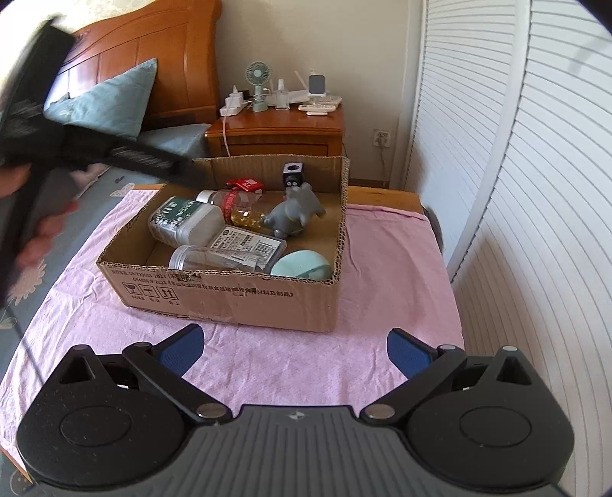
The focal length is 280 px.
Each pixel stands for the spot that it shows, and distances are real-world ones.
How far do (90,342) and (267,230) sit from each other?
0.866ft

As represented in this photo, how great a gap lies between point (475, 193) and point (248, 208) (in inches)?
22.05

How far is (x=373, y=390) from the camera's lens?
0.23 meters

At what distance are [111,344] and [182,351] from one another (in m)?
0.23

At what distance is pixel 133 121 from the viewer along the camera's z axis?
85.0cm

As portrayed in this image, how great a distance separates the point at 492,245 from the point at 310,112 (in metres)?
0.77

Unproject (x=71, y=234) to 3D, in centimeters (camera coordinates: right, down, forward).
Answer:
(-56.8, -7.2, 55.1)

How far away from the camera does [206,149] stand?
36.91 inches

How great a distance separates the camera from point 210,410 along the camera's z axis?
0.06m

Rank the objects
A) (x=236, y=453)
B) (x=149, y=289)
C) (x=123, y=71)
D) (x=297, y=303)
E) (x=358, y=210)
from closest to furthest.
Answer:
(x=236, y=453) → (x=297, y=303) → (x=149, y=289) → (x=358, y=210) → (x=123, y=71)

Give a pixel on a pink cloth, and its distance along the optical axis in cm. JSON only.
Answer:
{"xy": [383, 268], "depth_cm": 32.9}

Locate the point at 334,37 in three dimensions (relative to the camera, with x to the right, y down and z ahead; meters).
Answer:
(0.157, -0.927, 0.894)

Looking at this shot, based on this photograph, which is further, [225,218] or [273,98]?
[273,98]

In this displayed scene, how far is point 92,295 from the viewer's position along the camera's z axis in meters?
0.31

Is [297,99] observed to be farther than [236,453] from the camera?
Yes

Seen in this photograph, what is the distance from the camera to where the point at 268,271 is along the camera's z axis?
30.1 centimetres

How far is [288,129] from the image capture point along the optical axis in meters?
0.85

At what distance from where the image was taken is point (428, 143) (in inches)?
36.21
